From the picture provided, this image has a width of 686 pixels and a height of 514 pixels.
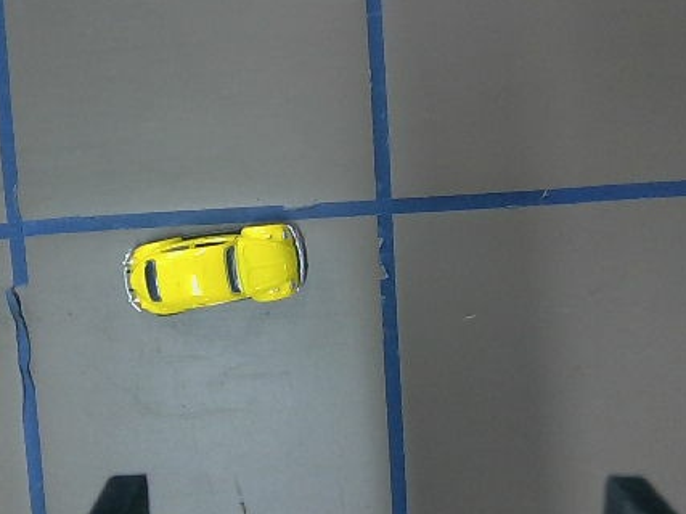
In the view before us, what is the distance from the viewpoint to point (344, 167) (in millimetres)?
475

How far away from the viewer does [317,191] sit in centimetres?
47.8

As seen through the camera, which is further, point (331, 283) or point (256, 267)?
point (331, 283)

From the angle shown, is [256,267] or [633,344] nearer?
[256,267]

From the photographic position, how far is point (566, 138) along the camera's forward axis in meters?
0.472

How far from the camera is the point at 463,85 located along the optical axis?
1.536 feet

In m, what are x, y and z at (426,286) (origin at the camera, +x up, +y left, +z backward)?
(-0.019, -0.054, -0.484)

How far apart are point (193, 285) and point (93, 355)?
3.81 inches

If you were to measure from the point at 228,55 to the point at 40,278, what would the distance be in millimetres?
192

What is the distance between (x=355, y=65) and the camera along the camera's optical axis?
1.533 feet

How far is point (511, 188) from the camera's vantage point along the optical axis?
0.476m

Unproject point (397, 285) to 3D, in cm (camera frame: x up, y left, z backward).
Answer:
(-1.8, -3.5, -48.4)

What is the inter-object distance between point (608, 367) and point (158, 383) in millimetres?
293

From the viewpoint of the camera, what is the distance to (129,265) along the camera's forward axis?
46.8 cm

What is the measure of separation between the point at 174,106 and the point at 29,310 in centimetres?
16.6

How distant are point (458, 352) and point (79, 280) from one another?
0.829 ft

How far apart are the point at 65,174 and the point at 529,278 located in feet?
1.011

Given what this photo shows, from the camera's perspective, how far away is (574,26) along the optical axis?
463 millimetres

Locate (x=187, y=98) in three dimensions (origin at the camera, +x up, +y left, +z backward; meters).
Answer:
(0.102, 0.100, -0.471)

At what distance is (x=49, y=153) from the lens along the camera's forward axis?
475mm
